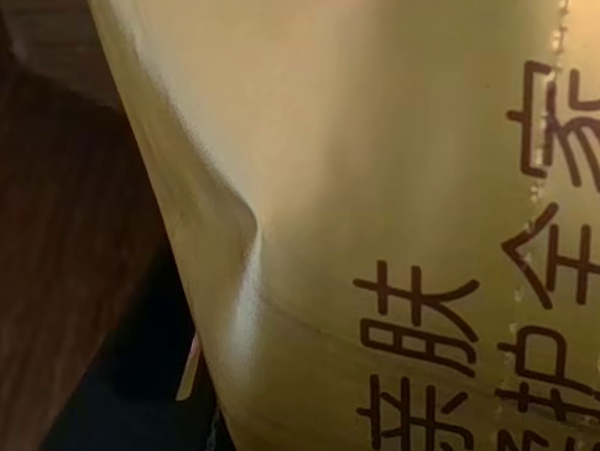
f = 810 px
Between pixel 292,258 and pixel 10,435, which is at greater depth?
Pixel 10,435.
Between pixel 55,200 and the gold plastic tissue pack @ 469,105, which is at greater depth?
Pixel 55,200.
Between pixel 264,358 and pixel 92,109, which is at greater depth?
Pixel 92,109.
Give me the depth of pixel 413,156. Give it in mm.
Approximately 63mm.
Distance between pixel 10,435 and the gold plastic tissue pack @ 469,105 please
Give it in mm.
Approximately 106mm.
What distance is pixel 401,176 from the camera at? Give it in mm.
Approximately 65mm.
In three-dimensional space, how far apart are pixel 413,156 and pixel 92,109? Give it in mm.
Approximately 134mm.
